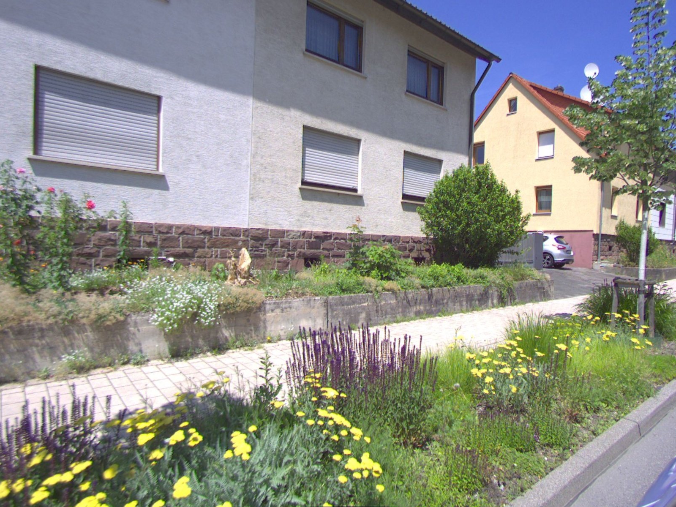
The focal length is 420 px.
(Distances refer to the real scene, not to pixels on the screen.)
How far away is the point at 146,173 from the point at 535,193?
66.3 feet

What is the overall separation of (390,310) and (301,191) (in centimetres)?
355

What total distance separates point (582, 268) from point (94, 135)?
751 inches

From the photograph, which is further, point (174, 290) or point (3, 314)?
point (174, 290)

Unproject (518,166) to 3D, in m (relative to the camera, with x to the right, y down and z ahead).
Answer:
(9.94, -4.59, 22.67)

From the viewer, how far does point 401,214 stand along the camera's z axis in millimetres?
11319

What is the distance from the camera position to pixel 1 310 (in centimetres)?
387

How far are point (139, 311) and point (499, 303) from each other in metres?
7.38

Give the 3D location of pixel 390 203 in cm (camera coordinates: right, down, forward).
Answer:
(139, -129, 1103)

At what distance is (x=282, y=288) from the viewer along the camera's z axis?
6238 millimetres

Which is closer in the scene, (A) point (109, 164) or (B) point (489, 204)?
(A) point (109, 164)

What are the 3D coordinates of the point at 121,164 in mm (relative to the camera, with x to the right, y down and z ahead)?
(-3604, -1428, 7110)

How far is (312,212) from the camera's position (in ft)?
31.2

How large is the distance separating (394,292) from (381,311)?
42cm

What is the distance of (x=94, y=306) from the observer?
4.39m

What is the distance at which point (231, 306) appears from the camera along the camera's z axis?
5.29 metres

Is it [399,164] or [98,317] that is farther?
[399,164]

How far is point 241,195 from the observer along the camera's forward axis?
8409 millimetres

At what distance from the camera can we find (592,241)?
19.8m

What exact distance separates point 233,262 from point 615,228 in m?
21.2

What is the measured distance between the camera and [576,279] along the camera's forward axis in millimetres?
14805

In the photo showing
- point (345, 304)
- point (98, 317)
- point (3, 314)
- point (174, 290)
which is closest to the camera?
point (3, 314)

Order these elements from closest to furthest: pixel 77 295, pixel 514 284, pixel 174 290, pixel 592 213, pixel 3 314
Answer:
pixel 3 314, pixel 174 290, pixel 77 295, pixel 514 284, pixel 592 213
